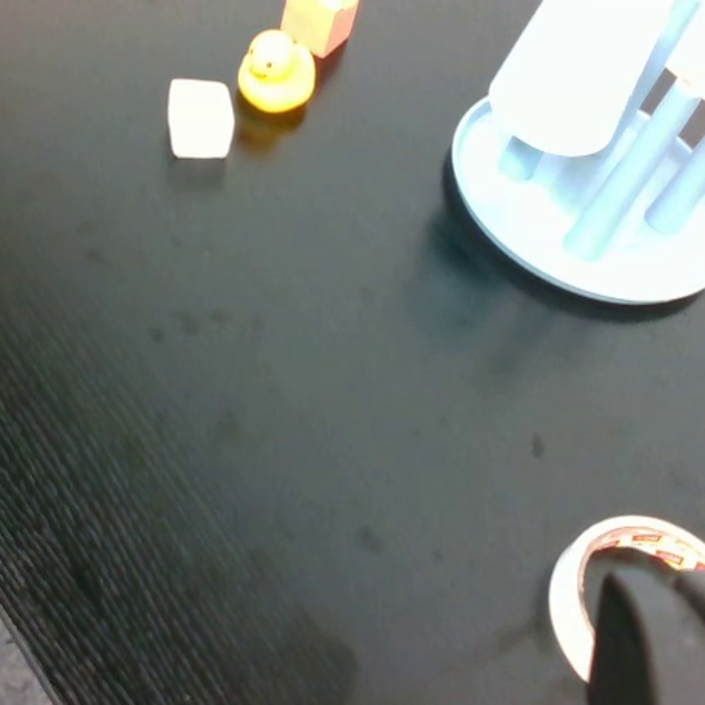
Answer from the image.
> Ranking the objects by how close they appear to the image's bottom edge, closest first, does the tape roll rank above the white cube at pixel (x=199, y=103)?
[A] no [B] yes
B
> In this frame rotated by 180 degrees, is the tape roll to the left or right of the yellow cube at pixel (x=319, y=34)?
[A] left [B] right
A
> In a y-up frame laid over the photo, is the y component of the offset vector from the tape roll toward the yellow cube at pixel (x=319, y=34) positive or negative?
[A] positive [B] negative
A
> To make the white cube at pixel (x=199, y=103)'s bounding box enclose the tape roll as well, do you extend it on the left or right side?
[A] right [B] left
A
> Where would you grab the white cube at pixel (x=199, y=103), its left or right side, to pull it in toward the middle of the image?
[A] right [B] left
A
